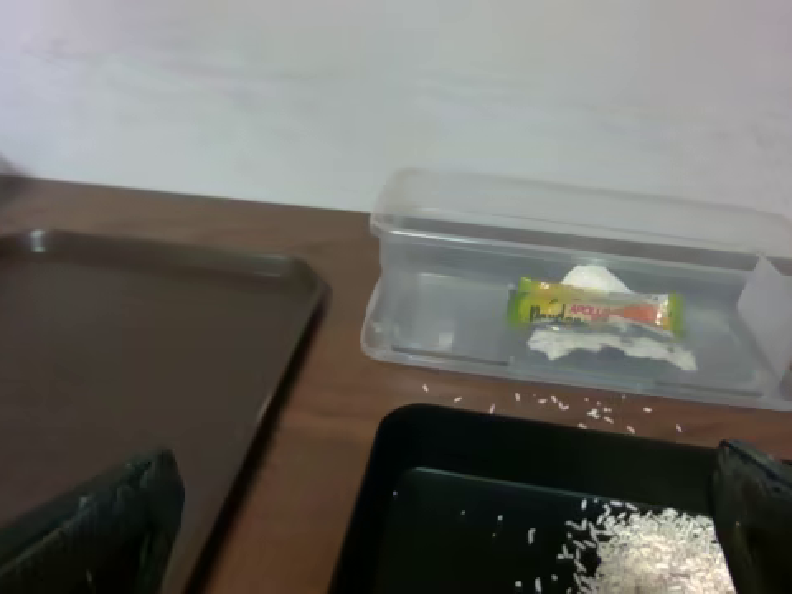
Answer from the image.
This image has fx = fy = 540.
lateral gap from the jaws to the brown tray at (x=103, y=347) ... left: 23.3 cm
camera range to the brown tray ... 37.2 cm
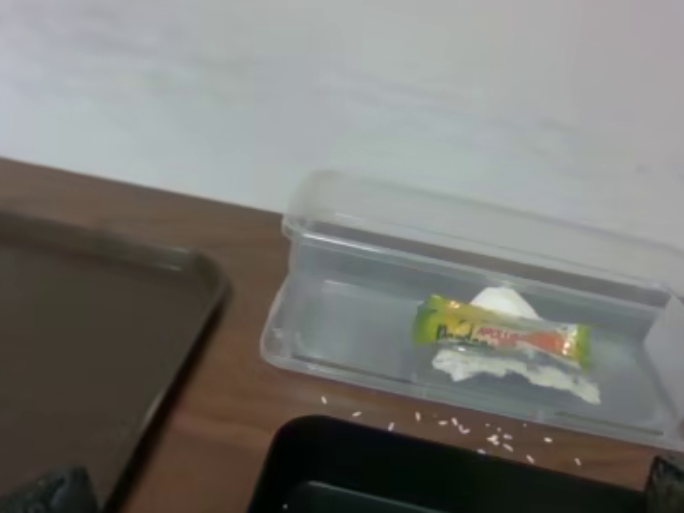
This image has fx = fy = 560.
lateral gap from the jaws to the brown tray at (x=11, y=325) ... left: 23.3 cm
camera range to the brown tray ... 36.8 cm
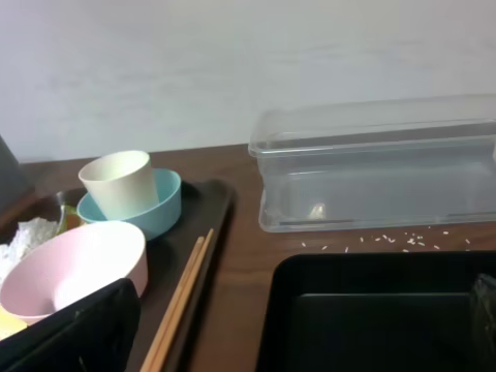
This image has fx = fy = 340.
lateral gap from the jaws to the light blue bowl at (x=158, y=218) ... left: 16.0 cm
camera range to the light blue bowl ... 38.3 cm
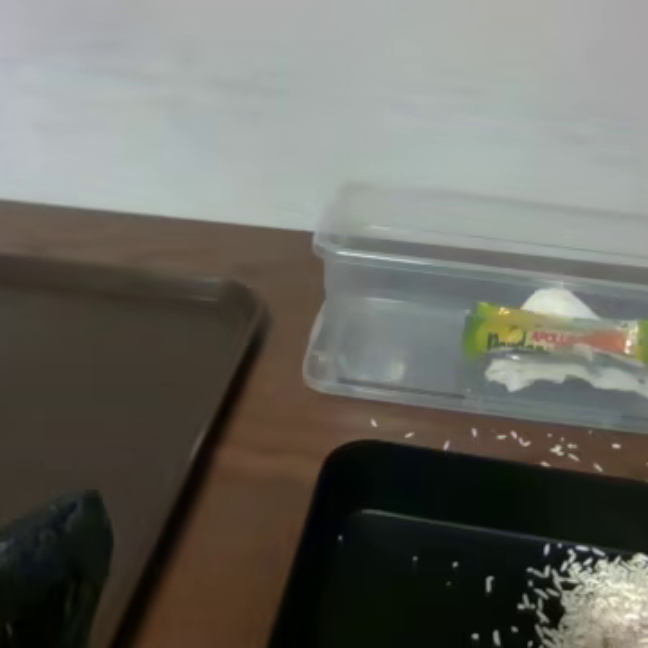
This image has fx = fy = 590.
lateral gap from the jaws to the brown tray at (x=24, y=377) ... left: 23.4 cm
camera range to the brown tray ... 37.3 cm
